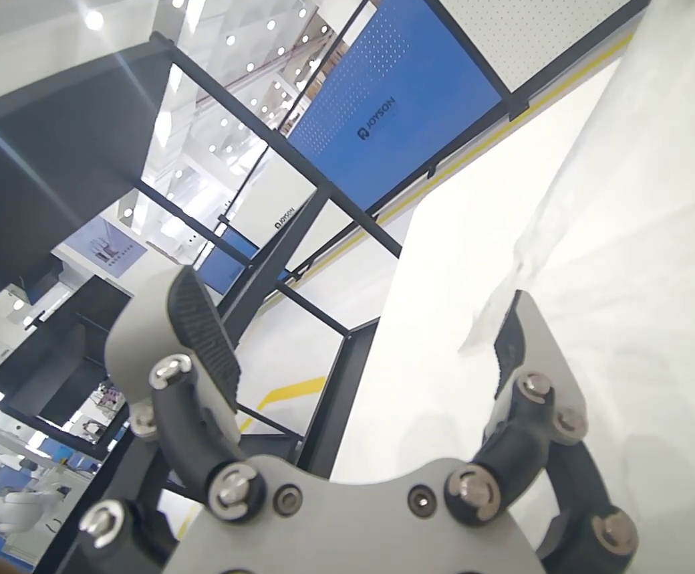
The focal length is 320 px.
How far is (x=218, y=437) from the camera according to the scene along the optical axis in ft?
0.254

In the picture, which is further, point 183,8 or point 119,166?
point 183,8

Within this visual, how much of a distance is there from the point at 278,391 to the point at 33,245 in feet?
5.498

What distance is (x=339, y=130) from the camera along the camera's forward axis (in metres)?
2.426

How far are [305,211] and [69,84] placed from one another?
1.089ft

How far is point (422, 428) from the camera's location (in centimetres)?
20.1

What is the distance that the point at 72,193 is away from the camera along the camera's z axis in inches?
19.76

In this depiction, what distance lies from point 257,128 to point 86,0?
4.245 m

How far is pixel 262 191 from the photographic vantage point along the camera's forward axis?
284.7 cm

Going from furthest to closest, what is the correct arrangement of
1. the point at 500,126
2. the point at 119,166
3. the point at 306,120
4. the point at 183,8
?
1. the point at 183,8
2. the point at 306,120
3. the point at 500,126
4. the point at 119,166

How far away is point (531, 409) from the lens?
0.077 meters

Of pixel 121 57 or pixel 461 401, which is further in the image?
pixel 121 57

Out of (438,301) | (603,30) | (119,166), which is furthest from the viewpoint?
(603,30)

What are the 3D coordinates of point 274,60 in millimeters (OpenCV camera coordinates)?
(-1068, -3312, 4479)

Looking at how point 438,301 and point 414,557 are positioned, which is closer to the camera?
point 414,557

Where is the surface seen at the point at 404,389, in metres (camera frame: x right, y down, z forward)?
(0.042, 0.075, 0.235)

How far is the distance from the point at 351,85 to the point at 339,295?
146.6cm

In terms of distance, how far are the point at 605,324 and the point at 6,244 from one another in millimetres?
672

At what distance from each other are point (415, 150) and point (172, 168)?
3735 millimetres

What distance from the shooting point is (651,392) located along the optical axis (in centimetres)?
11.9

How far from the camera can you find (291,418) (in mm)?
1656

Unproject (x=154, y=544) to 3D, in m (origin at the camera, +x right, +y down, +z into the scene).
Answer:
(-0.042, 0.055, 0.068)

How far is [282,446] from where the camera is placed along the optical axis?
1232 mm
